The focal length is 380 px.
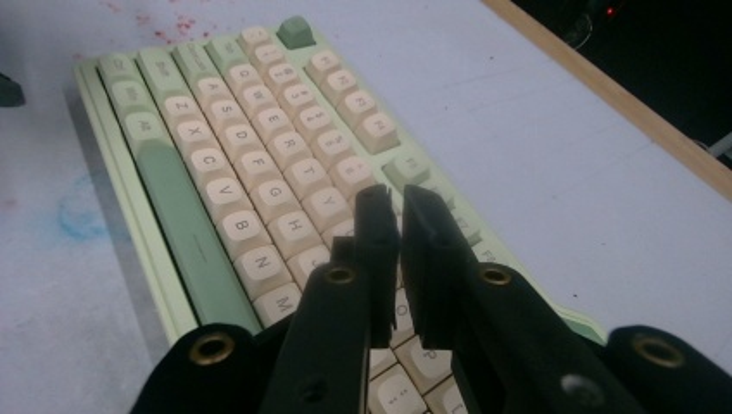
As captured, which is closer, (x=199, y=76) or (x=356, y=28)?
(x=199, y=76)

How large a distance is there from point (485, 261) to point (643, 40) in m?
1.776

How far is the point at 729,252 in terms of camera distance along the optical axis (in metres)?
0.260

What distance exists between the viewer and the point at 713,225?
27.4 cm

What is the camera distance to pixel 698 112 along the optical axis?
130.5 cm

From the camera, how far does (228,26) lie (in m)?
0.279

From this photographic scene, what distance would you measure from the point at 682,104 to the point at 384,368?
5.640 feet

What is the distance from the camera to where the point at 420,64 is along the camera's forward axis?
31.1 centimetres

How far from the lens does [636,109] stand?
1.263 ft

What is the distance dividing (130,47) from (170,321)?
19.9 cm

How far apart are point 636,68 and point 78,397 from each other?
1885mm

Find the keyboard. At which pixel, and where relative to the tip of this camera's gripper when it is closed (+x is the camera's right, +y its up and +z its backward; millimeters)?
(233, 181), offset (-66, 17, -51)

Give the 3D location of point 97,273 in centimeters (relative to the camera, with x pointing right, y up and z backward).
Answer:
(-11.2, -2.8, -15.6)

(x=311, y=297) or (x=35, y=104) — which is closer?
(x=311, y=297)

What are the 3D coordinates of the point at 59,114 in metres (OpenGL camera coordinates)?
(-0.163, 0.049, -0.199)

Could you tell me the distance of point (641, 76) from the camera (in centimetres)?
145.8

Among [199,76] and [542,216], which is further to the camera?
[542,216]

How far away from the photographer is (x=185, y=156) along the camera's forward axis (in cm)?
17.0
